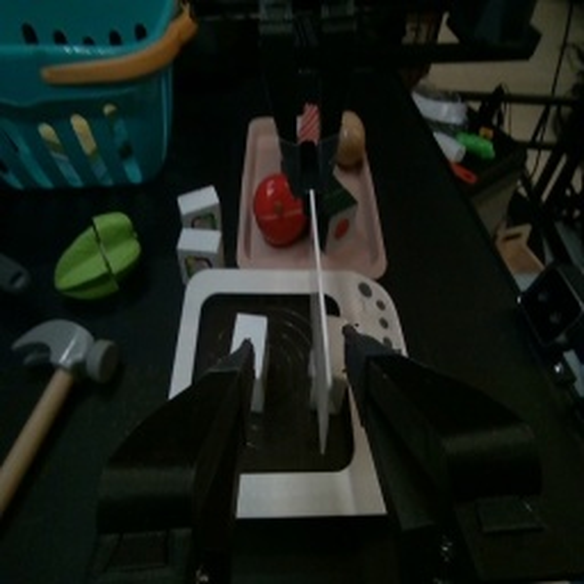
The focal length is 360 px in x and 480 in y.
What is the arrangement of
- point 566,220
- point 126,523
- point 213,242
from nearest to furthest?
point 126,523
point 213,242
point 566,220

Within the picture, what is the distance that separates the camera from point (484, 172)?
1.861ft

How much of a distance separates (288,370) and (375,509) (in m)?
0.085

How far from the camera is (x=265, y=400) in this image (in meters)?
0.238

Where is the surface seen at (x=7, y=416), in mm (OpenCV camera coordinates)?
(-207, 67, 257)

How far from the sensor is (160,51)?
0.290 metres

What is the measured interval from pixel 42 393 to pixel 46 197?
0.181 metres

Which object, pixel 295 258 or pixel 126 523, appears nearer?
pixel 126 523

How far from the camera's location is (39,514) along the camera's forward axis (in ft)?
0.747

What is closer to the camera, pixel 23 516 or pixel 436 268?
pixel 23 516

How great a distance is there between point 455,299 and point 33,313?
367mm

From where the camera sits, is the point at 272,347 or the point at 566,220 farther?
the point at 566,220

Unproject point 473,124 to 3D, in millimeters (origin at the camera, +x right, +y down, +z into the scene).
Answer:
(325, -230, 640)

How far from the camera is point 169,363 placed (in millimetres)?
282

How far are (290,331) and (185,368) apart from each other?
0.076 metres

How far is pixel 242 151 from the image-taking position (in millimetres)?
413

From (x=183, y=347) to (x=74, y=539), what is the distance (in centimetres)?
11.0

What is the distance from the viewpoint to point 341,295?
276 mm

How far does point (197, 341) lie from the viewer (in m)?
0.256

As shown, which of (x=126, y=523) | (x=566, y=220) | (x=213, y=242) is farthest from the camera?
(x=566, y=220)

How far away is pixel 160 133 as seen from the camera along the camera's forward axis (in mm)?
352

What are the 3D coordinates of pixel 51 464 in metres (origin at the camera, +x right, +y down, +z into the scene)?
(-0.166, 0.087, 0.242)

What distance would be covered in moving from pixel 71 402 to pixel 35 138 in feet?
0.621
